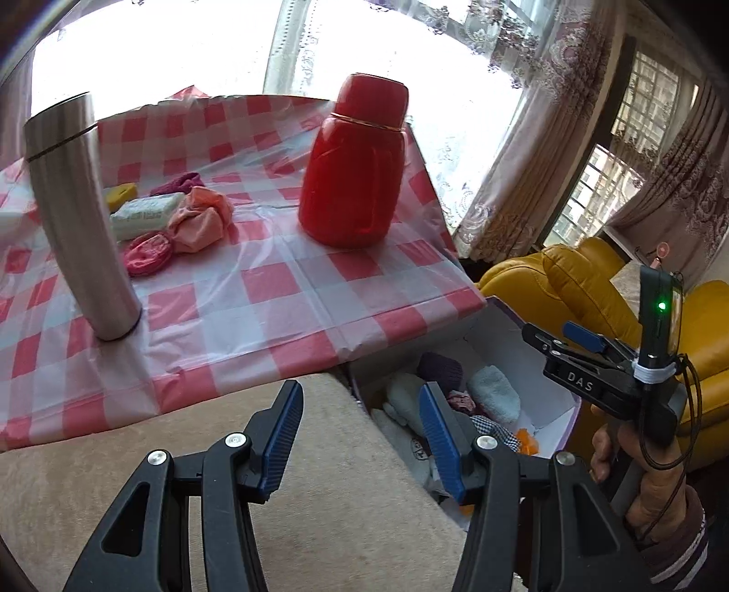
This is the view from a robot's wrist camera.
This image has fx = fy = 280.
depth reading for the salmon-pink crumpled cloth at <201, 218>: 29.0 centimeters.
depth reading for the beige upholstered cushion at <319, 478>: 15.7 centimeters.
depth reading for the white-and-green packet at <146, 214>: 27.0 centimeters.
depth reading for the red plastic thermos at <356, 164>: 28.4 centimeters.
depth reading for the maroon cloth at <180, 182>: 35.4 centimeters.
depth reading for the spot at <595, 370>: 13.9 centimeters.
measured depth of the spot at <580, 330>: 22.6 centimeters.
